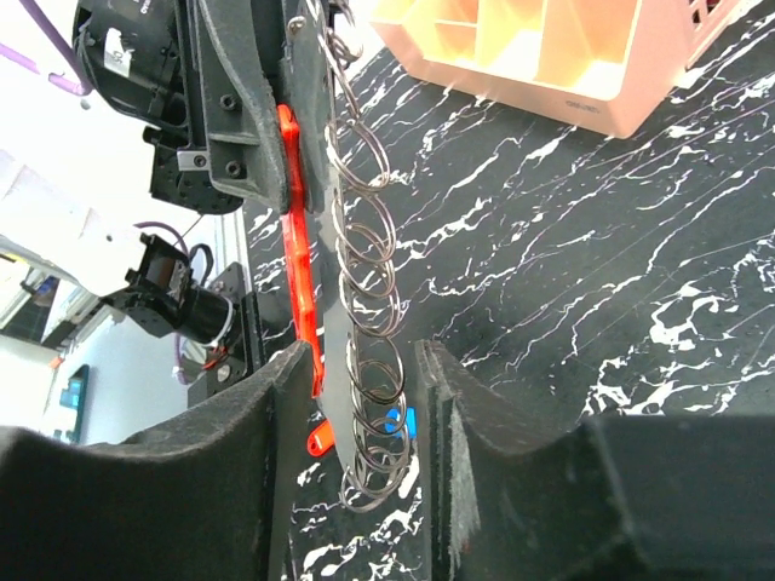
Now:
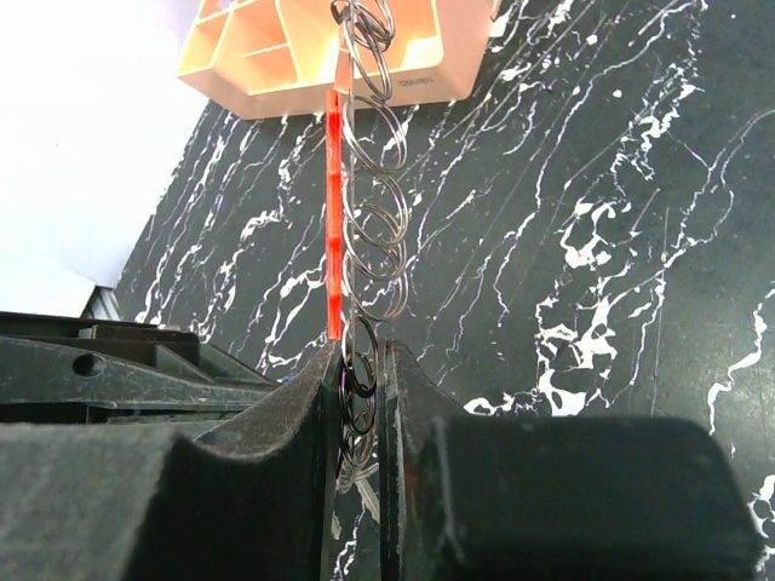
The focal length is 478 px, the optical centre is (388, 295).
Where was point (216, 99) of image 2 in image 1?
[391, 49]
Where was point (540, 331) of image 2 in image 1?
[597, 384]
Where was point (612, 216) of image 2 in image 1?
[713, 310]
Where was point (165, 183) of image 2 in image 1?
hidden
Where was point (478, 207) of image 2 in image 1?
[591, 248]
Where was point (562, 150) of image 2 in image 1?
[695, 228]
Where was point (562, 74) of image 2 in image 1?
[731, 152]
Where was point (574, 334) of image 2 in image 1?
[627, 401]
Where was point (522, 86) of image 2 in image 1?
[685, 148]
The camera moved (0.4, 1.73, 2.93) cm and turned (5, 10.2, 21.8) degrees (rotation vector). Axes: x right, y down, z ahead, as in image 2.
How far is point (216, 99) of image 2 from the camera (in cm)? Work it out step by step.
Same point in image 1: (391, 49)
Lens distortion: small
Without the rotation = (391, 49) rotated by (-5, -10.2, -21.8) degrees = (225, 124)
Parallax in y = 124 − 99 = 25 px
Pixels from centre = 124 − 295 = -171 px
Depth = (focal length × move down − pixels from centre × move ahead) ÷ parallax = (478 × 1.73 − (-171) × 2.93) ÷ 25 = (826.94 − (-501.03)) ÷ 25 = 1327.97 ÷ 25 = 53.1 cm
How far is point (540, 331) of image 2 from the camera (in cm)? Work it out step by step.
Same point in image 1: (597, 384)
Lens distortion: small
Without the rotation = (597, 384) rotated by (-5, -10.2, -21.8) degrees = (530, 355)
Parallax in y = 355 − 331 = 24 px
Pixels from centre = 355 − 295 = 60 px
Depth = (focal length × move down − pixels from centre × move ahead) ÷ parallax = (478 × 1.73 − 60 × 2.93) ÷ 24 = (826.94 − 175.8) ÷ 24 = 651.14 ÷ 24 = 27.1 cm
